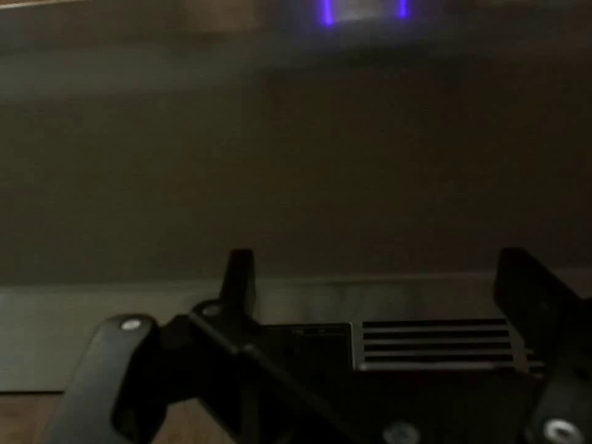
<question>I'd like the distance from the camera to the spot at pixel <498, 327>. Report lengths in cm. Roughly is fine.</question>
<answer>Roughly 26cm from the viewpoint.</answer>
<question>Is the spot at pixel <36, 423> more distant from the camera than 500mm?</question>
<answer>no</answer>
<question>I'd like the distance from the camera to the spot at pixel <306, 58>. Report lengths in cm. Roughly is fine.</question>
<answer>I'd say 17cm.</answer>
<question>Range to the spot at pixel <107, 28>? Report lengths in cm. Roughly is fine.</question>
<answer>Approximately 18cm.</answer>
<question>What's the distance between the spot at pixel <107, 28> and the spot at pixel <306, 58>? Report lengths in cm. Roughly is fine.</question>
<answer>Roughly 8cm.</answer>
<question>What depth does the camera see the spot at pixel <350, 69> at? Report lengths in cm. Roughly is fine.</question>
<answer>Somewhere near 17cm.</answer>
